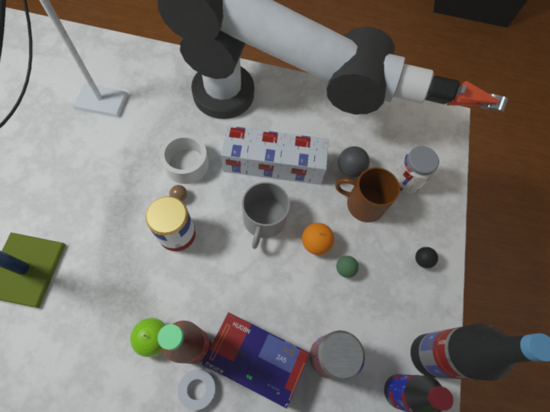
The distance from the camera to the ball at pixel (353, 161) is 0.796 m.
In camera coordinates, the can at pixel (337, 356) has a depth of 0.604 m.
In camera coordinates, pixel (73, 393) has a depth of 0.662 m.
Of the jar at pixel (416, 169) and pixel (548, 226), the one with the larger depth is pixel (548, 226).
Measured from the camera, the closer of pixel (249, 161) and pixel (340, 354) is pixel (340, 354).
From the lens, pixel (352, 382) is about 0.692 m away.
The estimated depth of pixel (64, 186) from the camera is 0.807 m.
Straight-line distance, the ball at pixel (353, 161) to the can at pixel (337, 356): 0.382 m.
